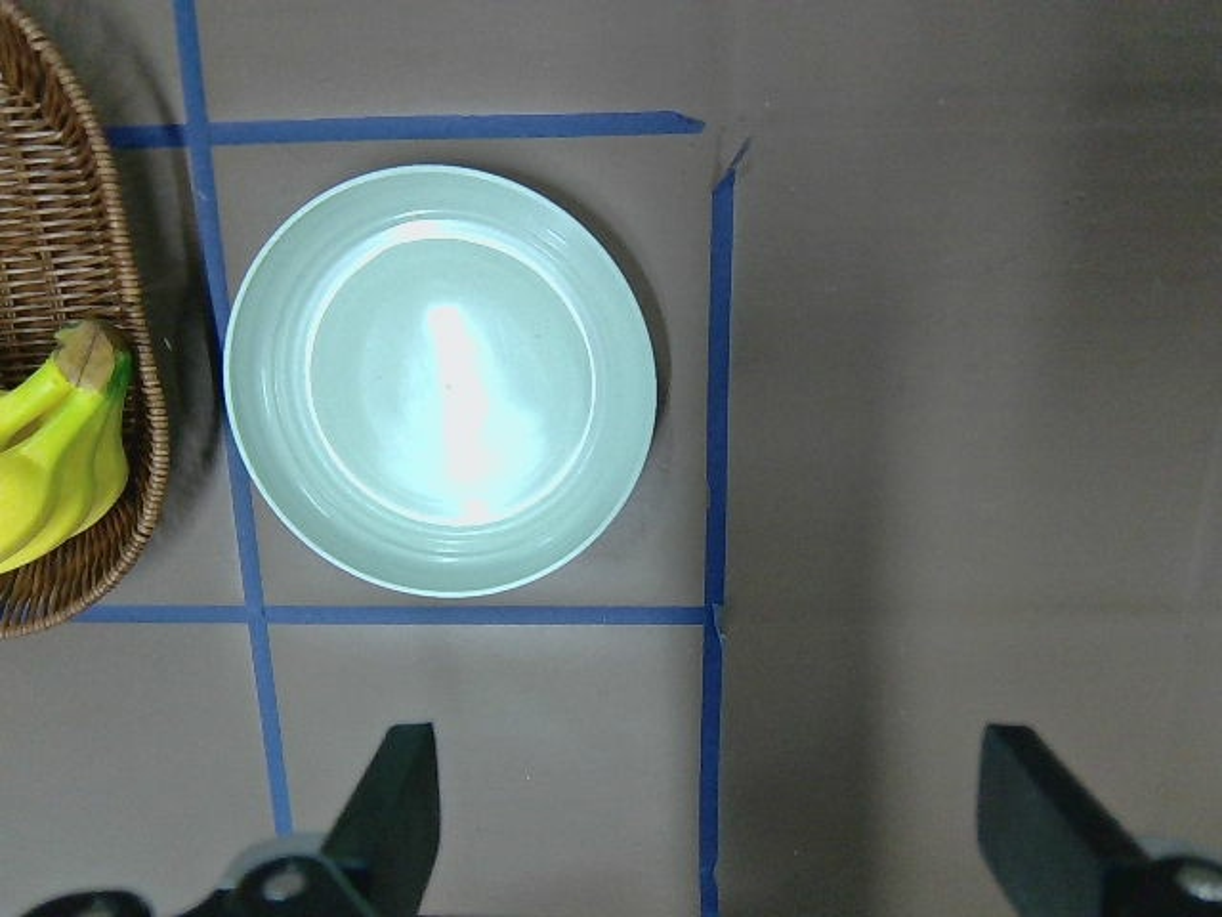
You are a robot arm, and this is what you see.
- the plate seen at (443,386) breadth: 20 cm.
